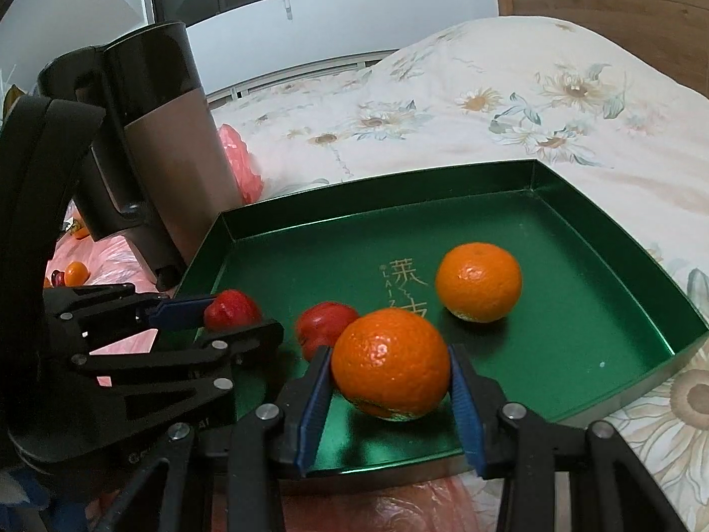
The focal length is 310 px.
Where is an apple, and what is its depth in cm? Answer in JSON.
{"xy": [324, 321], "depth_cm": 14.0}
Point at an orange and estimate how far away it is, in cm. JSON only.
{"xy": [388, 357], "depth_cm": 9.4}
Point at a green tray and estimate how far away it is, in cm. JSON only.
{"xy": [600, 326], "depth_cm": 14.9}
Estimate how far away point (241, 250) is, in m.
0.246
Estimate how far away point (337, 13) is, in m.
1.354
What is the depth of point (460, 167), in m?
0.255
